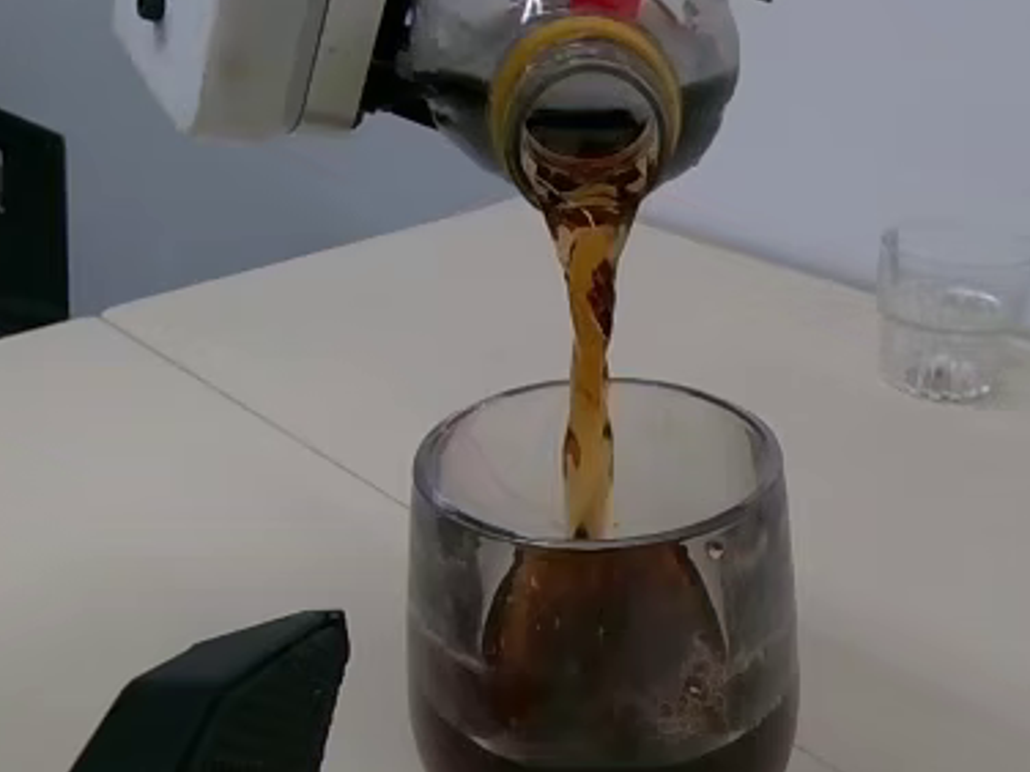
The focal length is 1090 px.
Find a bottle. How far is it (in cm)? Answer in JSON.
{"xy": [573, 28], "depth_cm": 15.1}
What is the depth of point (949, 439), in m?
0.550
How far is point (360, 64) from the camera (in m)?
0.157
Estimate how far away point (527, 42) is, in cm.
15.2
